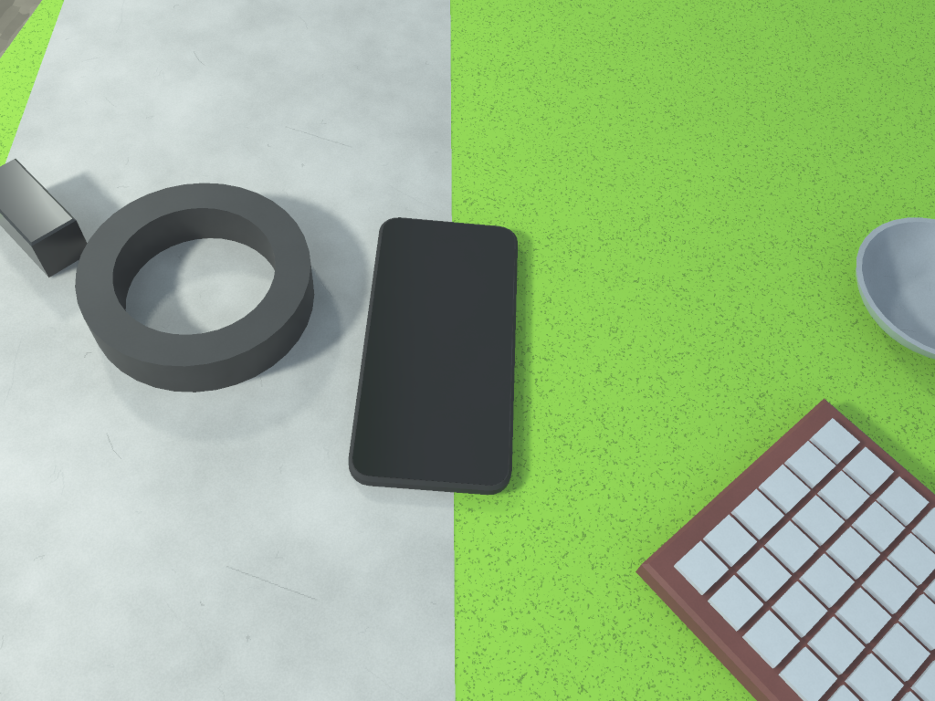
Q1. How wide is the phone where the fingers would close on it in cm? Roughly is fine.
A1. 7cm.

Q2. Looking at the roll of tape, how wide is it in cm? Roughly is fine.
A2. 11cm.

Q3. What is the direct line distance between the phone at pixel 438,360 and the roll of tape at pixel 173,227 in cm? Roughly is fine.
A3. 15cm.

